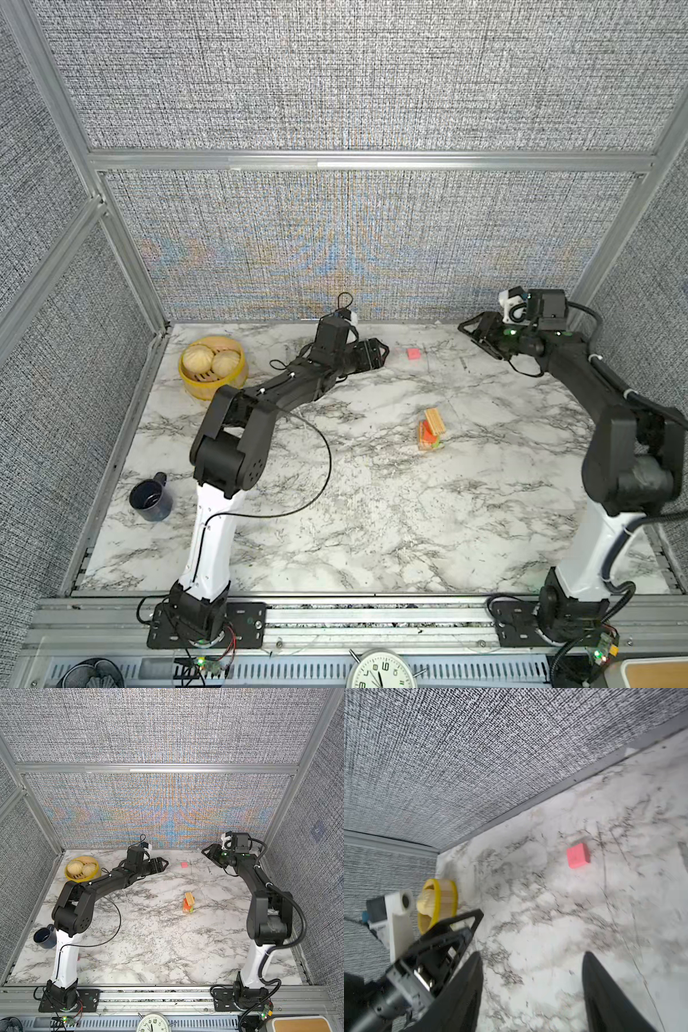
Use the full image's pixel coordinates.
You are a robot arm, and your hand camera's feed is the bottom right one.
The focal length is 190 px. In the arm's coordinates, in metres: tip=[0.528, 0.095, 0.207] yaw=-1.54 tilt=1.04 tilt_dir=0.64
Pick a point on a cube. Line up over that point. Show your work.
Cube: at (578, 856)
Spot straight below the gripper: (644, 938)
Gap right in the picture ≈ -0.070 m
Gap up in the picture ≈ 0.105 m
Picture right, in the arm's axes = (cos(yaw), sin(yaw)) = (cos(-1.54), sin(-1.54)) = (0.031, -1.000)
Picture up, in the arm's axes = (-sin(yaw), cos(yaw)) = (1.000, 0.031)
Move = gap right * picture right + gap up * picture up = -0.070 * (0.031, -1.000) + 0.105 * (1.000, 0.031) = (0.103, 0.073) m
New position = tip + move = (0.528, 0.095) + (0.103, 0.073) = (0.631, 0.168) m
Length of the move = sqrt(0.103^2 + 0.073^2) = 0.126 m
Already lined up (within 0.02 m)? 0.126 >= 0.02, so no
